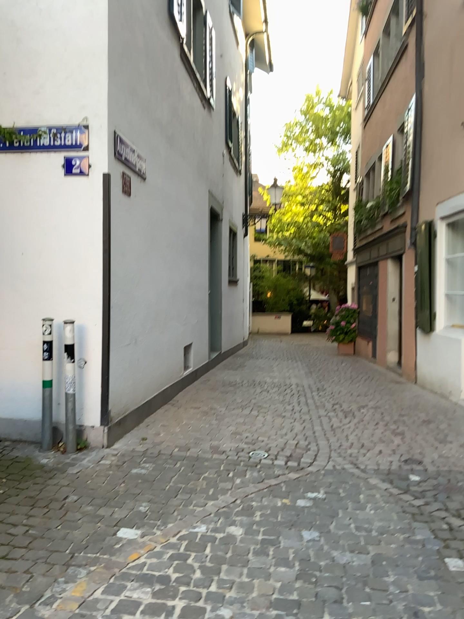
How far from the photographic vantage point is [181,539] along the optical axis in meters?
2.65

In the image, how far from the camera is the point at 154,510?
300 cm

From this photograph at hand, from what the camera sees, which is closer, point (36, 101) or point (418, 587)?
point (418, 587)

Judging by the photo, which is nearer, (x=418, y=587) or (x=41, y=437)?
(x=418, y=587)

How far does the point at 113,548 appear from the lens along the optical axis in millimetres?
2543

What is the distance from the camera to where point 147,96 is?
496 cm

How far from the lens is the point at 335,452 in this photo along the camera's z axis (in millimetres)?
4207

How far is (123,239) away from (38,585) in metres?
2.91

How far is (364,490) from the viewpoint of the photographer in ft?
11.1

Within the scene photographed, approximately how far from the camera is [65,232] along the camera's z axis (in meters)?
4.12

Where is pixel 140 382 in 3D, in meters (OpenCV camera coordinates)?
(-0.87, 0.76, 4.95)

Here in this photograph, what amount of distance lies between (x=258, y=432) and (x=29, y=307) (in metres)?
2.28

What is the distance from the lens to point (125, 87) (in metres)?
4.45

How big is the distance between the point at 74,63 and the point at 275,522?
3.68 m

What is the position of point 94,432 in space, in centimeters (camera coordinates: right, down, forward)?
(-108, 102, 405)

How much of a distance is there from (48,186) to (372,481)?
3317mm

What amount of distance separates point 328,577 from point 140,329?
3.08 meters

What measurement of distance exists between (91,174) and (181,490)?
2481 mm

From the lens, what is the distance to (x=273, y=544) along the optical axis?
8.58 feet

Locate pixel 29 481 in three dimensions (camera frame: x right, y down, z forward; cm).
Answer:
(-131, 116, 335)
